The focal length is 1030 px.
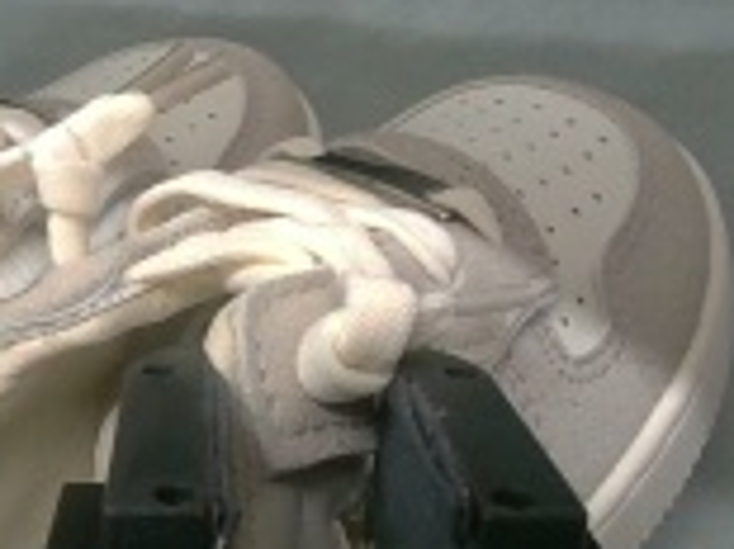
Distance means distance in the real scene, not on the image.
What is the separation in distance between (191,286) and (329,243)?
14mm

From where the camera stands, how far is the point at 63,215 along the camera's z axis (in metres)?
0.112

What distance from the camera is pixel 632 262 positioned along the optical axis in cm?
14.4

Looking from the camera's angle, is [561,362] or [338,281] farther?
[561,362]

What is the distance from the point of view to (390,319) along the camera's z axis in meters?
0.095

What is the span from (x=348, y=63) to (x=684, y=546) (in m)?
0.182

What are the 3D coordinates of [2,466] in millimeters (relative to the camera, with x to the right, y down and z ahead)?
(-40, 21, 106)

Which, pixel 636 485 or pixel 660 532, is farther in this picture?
pixel 660 532

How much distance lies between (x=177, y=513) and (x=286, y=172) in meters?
0.058

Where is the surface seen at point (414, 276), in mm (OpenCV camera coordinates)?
(4, 0, 106)

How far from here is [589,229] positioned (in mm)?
145

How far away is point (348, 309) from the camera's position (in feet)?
0.313

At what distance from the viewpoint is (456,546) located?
2.94 inches

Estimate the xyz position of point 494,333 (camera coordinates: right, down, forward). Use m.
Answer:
(0.013, 0.007, 0.115)

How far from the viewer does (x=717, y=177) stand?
24.3cm

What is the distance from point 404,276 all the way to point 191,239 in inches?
0.86

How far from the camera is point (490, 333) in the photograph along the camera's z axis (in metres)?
0.114

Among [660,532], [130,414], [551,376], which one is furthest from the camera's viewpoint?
[660,532]

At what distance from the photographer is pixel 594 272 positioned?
0.460 ft

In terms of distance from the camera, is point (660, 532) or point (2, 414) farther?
point (660, 532)

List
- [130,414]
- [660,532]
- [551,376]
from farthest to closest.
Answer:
[660,532] → [551,376] → [130,414]

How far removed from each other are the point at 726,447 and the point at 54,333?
0.421 ft
